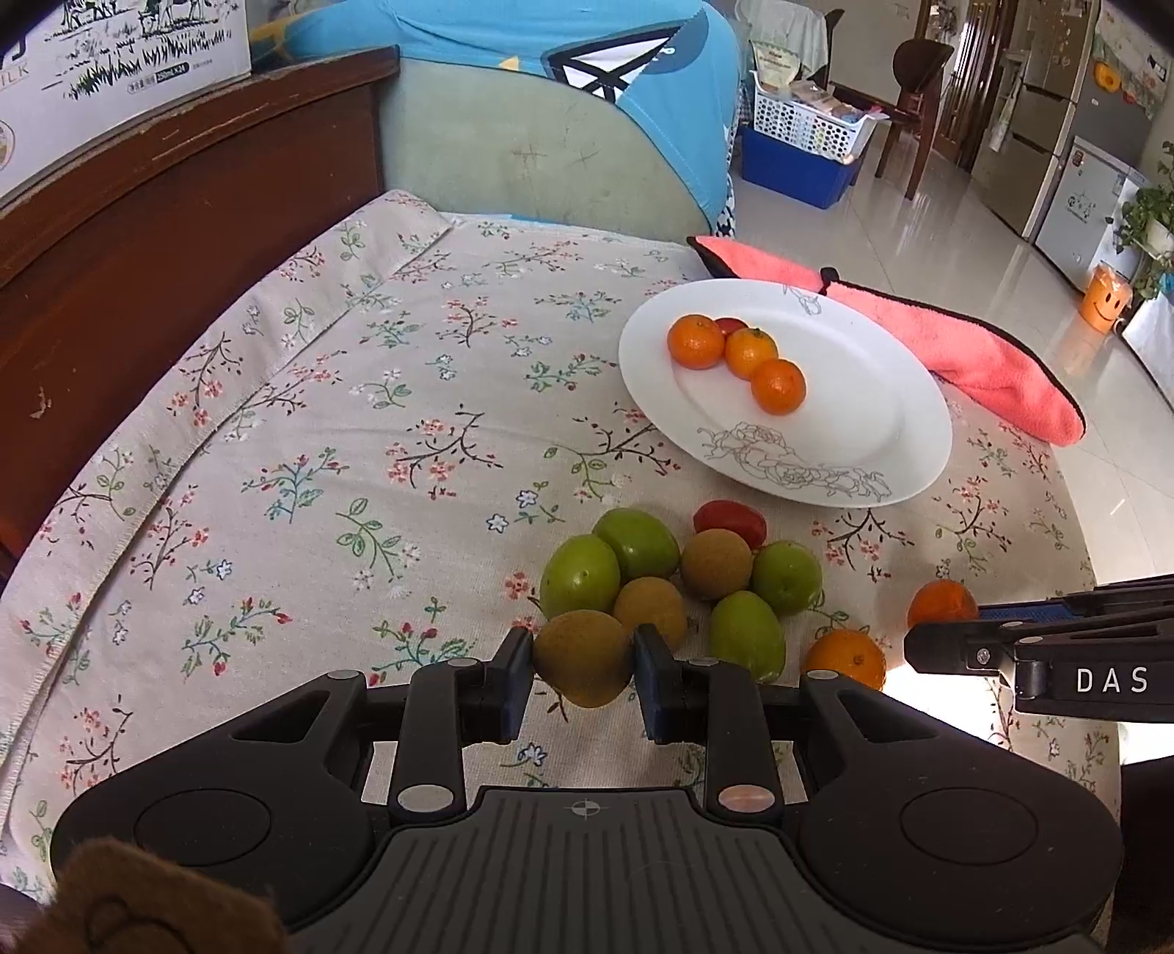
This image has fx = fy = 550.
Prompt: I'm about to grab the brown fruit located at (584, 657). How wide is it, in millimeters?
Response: 27 mm

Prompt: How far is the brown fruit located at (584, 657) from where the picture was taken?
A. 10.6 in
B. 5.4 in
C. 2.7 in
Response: B.

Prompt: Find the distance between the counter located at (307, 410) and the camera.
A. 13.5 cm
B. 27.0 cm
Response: B.

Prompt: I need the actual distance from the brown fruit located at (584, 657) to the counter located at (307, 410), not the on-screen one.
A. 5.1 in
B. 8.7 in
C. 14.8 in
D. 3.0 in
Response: B.

